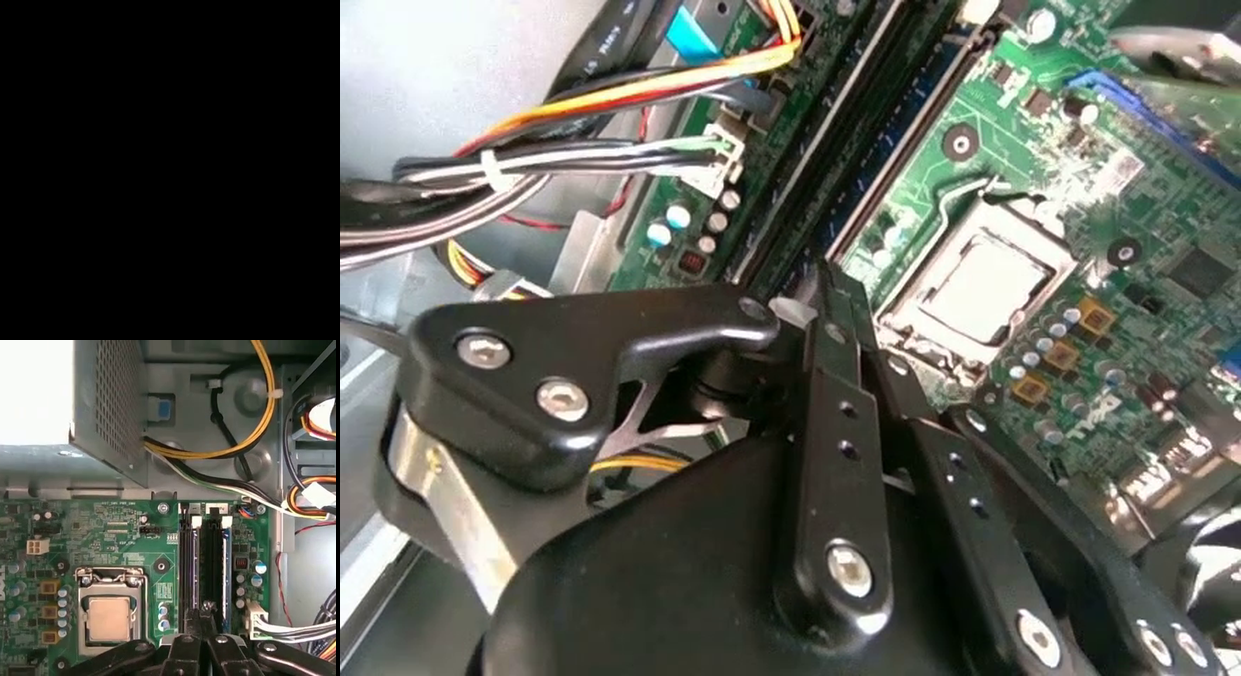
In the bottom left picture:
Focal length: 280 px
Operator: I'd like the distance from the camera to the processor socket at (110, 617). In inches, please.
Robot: Roughly 7.9 inches.
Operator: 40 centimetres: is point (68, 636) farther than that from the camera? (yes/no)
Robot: No.
